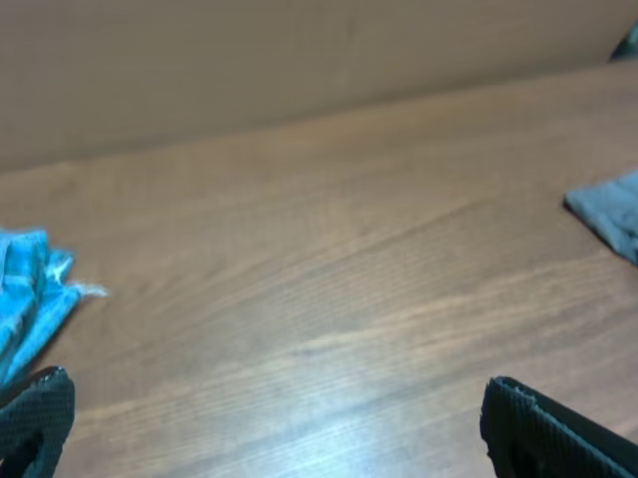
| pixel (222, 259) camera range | 48 centimetres. |
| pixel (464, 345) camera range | 43 centimetres. |
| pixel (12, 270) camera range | 37 centimetres. |
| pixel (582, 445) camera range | 7 centimetres. |
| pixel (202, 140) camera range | 63 centimetres. |
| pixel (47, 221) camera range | 50 centimetres. |
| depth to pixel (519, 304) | 47 centimetres. |
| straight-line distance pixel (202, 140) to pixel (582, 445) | 63 centimetres. |
